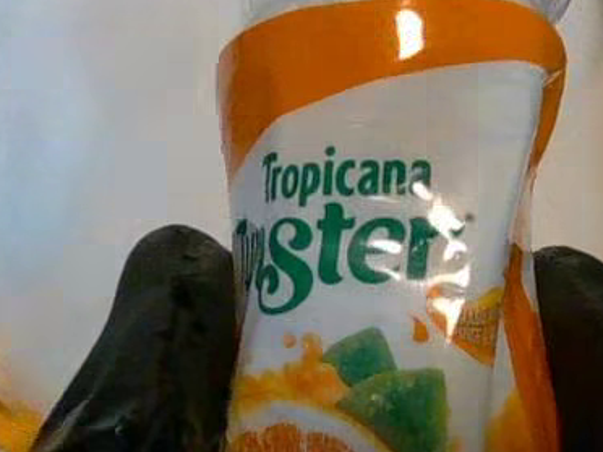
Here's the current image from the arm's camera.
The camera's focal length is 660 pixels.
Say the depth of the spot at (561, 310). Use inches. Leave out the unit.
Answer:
3.0
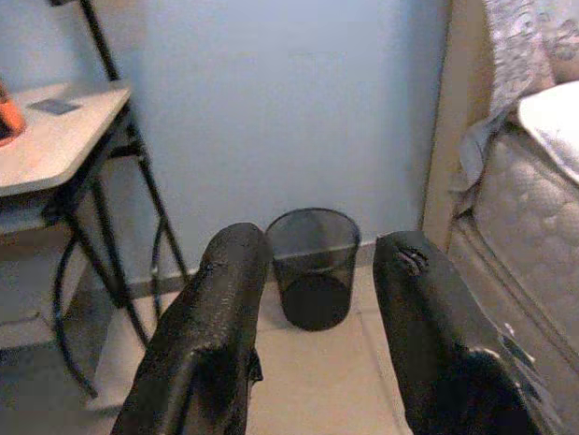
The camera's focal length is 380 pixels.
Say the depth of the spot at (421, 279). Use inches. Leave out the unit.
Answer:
2.9
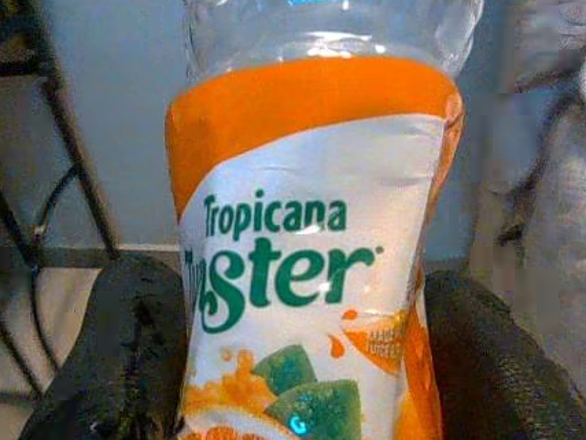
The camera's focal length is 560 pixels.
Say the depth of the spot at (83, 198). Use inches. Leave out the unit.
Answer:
41.4
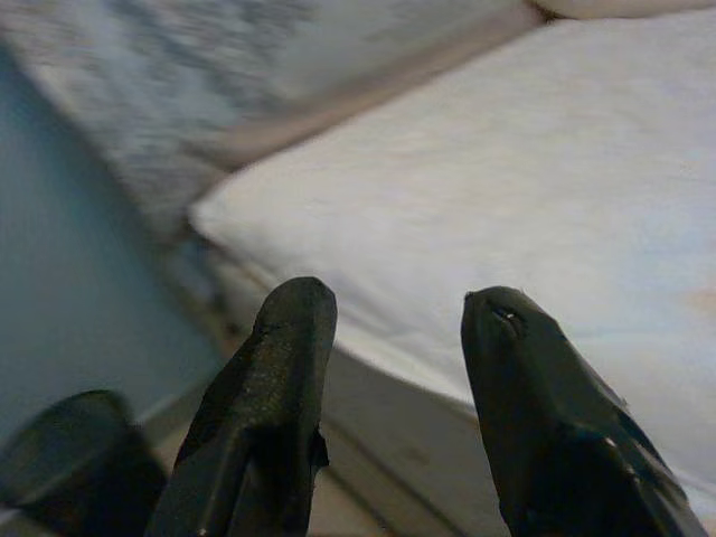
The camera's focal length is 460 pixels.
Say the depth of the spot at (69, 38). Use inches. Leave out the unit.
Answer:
24.9
